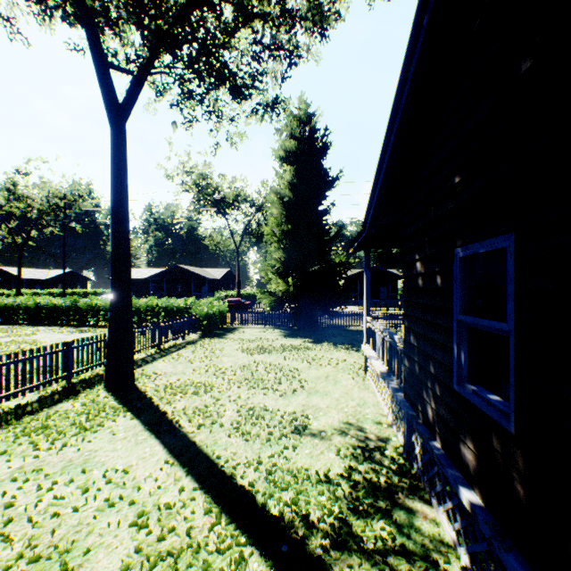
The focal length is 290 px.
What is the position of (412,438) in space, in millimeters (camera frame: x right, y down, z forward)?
(2234, 2688, 5016)

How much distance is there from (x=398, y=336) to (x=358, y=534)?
3531mm

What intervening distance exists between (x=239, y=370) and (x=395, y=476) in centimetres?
684

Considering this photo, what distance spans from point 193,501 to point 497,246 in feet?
16.3

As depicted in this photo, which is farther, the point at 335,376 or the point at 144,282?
the point at 144,282

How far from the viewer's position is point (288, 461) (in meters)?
5.04

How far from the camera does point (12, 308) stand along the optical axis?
2331cm

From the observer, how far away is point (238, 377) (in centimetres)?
973

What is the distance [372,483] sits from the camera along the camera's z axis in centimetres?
448

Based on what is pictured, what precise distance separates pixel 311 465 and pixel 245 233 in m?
36.5

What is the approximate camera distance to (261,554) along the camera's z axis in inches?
130

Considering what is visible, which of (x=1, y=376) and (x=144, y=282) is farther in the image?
(x=144, y=282)

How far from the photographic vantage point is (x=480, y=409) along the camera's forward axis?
274 cm

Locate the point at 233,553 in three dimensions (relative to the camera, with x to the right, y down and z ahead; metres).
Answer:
(-0.59, 3.05, 3.25)

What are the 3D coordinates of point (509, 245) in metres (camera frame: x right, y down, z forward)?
(1.81, -0.32, 2.30)

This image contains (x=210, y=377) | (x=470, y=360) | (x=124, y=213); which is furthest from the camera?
(x=210, y=377)

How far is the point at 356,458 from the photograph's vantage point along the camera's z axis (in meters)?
5.19

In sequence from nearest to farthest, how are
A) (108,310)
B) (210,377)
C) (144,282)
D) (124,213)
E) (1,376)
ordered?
(1,376), (124,213), (210,377), (108,310), (144,282)

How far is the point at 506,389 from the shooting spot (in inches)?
194

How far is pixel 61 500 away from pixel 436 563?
493 cm

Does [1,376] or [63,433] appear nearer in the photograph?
[63,433]

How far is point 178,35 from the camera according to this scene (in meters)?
8.10

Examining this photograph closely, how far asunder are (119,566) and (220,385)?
18.9 feet
